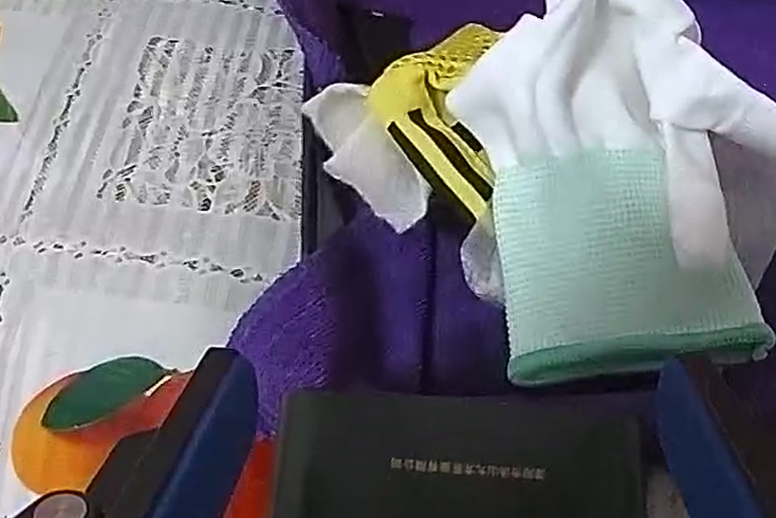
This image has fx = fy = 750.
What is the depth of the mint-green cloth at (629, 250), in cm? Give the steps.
Physical size ≈ 5.9 cm
Opposite edges: (618, 150), (643, 371)
Size in the image = √((643 − 618)² + (371 − 150)²) = 222 px
Distance from the camera = focal length × physical size / size in the image = 750 × 5.9 / 222 = 19.9 cm
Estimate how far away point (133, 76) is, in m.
0.261
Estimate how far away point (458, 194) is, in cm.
20.9
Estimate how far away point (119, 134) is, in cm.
24.5
